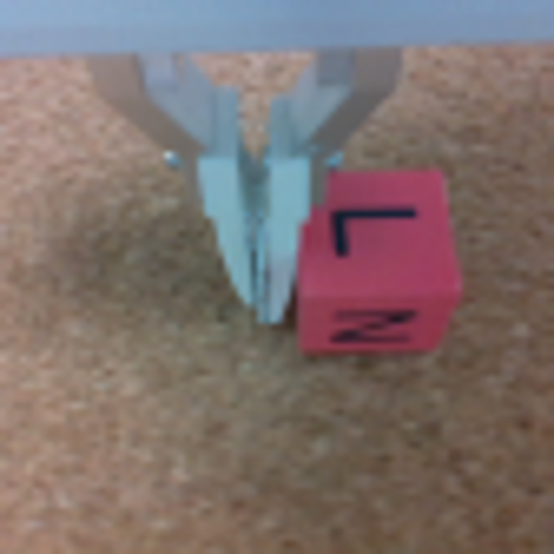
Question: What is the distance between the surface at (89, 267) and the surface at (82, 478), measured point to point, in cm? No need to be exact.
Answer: 6 cm

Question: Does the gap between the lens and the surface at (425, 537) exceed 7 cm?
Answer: Yep

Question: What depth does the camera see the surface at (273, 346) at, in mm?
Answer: 185 mm

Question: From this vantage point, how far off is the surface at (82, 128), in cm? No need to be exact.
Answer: 22 cm

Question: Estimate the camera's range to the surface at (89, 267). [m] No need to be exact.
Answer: 0.20 m

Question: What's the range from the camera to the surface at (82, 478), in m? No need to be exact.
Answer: 0.17 m

